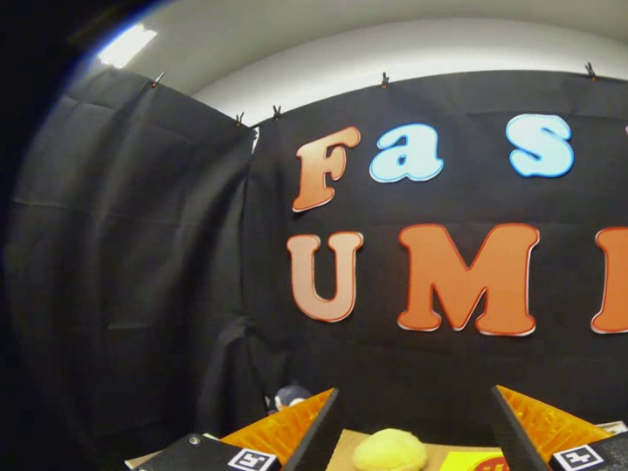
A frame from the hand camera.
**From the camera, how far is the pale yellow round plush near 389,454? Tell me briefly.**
Around 41.4 centimetres.

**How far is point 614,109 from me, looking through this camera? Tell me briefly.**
42.7 centimetres.

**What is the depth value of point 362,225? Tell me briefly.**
Maybe 88.7 centimetres.

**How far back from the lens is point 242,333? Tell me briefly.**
Approximately 109.7 centimetres.

